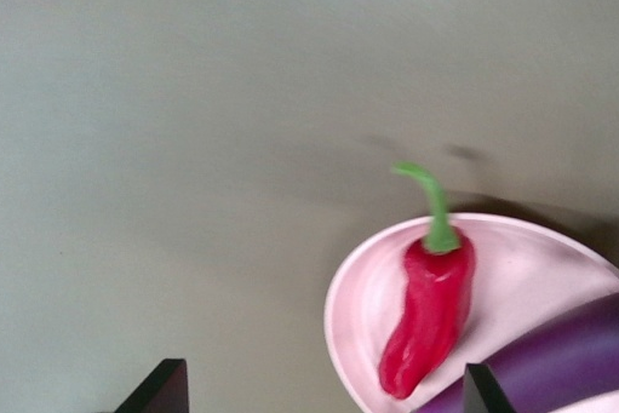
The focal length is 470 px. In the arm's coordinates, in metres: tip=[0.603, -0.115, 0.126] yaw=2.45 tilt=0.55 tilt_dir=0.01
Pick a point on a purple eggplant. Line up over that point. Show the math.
Purple eggplant: at (595, 359)
Spot straight below the gripper: (411, 265)
Error right in the image ≈ 0.089 m
Error up in the image ≈ -0.017 m
Image right, in the arm's axes = (cos(yaw), sin(yaw)) = (cos(2.45), sin(2.45)) = (-0.770, 0.638)
Image up, in the arm's axes = (-sin(yaw), cos(yaw)) = (-0.638, -0.770)
Move = error right × image right + error up × image up = 0.089 × (-0.770, 0.638) + (-0.017) × (-0.638, -0.770) = (-0.058, 0.070) m
Target = tip + move = (0.603, -0.115) + (-0.058, 0.070) = (0.545, -0.045) m
Length of the move = √((-0.058)² + 0.070²) = 0.091 m
Lined up already (within 0.02 m)? 0.091 ≥ 0.02, so no
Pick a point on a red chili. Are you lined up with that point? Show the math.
Red chili: at (431, 305)
Spot straight below the gripper: (411, 265)
Error right in the image ≈ 0.012 m
Error up in the image ≈ -0.021 m
Image right, in the arm's axes = (cos(yaw), sin(yaw)) = (cos(2.45), sin(2.45)) = (-0.770, 0.638)
Image up, in the arm's axes = (-sin(yaw), cos(yaw)) = (-0.638, -0.770)
Move = error right × image right + error up × image up = 0.012 × (-0.770, 0.638) + (-0.021) × (-0.638, -0.770) = (0.004, 0.024) m
Target = tip + move = (0.603, -0.115) + (0.004, 0.024) = (0.607, -0.091) m
Length of the move = √(0.004² + 0.024²) = 0.024 m
Lined up (within 0.02 m)? 0.024 ≥ 0.02, so no
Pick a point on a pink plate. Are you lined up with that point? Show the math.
Pink plate: at (546, 269)
Spot straight below the gripper: (411, 265)
Error right in the image ≈ 0.064 m
Error up in the image ≈ -0.008 m
Image right, in the arm's axes = (cos(yaw), sin(yaw)) = (cos(2.45), sin(2.45)) = (-0.770, 0.638)
Image up, in the arm's axes = (-sin(yaw), cos(yaw)) = (-0.638, -0.770)
Move = error right × image right + error up × image up = 0.064 × (-0.770, 0.638) + (-0.008) × (-0.638, -0.770) = (-0.044, 0.047) m
Target = tip + move = (0.603, -0.115) + (-0.044, 0.047) = (0.559, -0.068) m
Length of the move = √((-0.044)² + 0.047²) = 0.064 m
Lined up (within 0.02 m)? 0.064 ≥ 0.02, so no
